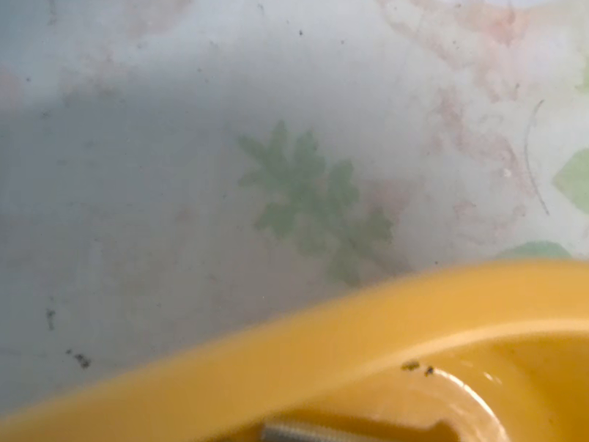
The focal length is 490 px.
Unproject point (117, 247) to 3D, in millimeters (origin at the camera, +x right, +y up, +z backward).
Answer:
(-31, -5, -97)

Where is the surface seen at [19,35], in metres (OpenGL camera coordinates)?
(-0.048, 0.031, -0.097)

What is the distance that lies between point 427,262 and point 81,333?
6.6 cm

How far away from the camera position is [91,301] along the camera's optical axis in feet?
0.32

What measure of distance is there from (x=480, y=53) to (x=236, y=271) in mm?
66

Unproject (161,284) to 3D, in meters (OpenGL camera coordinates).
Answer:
(-0.024, -0.011, -0.097)

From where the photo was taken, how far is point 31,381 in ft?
0.31

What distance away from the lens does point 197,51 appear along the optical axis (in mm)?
98

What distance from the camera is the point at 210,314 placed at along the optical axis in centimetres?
9.7

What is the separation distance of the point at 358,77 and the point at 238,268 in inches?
1.68

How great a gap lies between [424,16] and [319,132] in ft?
0.10

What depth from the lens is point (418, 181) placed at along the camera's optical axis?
9.9 centimetres

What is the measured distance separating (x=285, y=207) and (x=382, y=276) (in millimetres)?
23

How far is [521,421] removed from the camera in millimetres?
92

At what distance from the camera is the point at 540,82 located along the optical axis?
10.0 centimetres

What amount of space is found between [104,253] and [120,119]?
0.02 meters

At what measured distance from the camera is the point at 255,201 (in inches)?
3.85

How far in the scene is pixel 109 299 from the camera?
9.7 cm
